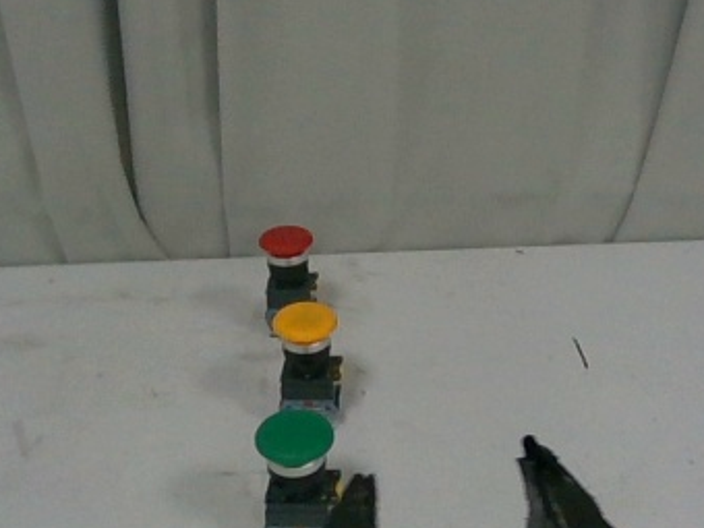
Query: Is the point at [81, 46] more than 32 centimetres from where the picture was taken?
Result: yes
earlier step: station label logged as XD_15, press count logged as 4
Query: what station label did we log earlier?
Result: XD_15
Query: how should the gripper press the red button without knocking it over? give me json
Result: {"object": "red button", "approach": "from directly above", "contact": "center of the cap", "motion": "push straight down slowly, then lift off", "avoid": "pushing sideways or bumping the neighbouring buttons"}
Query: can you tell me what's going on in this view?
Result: three mushroom-style push buttons with black bases stand in a rough line on a pale table, with pale grey curtain-like fabric behind them. the dark tips of the gripper poke in at the bottom, and there's a small dark mark or sliver on the table off to the right.
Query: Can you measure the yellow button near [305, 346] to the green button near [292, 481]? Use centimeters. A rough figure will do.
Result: 10 centimetres
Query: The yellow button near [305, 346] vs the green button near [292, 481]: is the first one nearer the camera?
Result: no
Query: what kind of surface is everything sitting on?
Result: a scuffed white tabletop
